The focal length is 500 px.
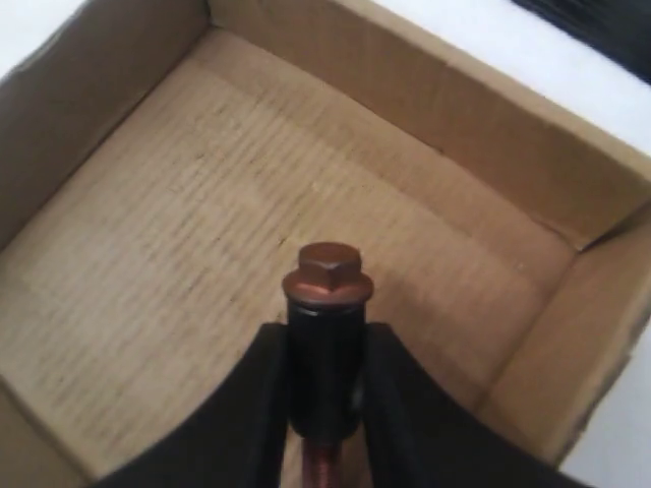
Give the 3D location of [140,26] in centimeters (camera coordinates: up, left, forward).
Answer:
(6.5, 6.2, 16.8)

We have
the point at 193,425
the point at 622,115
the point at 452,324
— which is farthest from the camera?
the point at 622,115

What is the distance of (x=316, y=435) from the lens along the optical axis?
0.352 ft

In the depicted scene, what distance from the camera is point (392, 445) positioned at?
0.272ft

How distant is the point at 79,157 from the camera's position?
0.561 ft

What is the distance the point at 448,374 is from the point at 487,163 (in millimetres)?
64

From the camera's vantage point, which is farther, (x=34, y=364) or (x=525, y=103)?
(x=34, y=364)

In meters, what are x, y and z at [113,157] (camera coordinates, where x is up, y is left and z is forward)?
(0.022, 0.074, 0.173)

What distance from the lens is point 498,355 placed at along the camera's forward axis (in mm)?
144

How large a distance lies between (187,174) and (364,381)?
3.82 inches

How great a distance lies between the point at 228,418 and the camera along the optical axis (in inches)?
3.02

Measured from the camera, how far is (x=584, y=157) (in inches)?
4.87

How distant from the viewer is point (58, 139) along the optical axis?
0.167 metres

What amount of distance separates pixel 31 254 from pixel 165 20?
0.294 ft

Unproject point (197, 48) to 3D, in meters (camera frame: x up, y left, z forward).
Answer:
(0.064, 0.047, 0.184)

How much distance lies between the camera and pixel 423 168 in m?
0.164

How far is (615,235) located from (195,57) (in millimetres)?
149

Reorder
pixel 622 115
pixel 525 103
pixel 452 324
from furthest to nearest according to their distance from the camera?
pixel 622 115
pixel 452 324
pixel 525 103

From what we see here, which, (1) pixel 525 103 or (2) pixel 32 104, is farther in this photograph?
(2) pixel 32 104

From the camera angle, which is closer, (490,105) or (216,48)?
(490,105)

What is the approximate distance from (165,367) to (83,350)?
0.085 ft

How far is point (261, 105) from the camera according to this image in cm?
17.6

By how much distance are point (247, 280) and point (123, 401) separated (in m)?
0.049
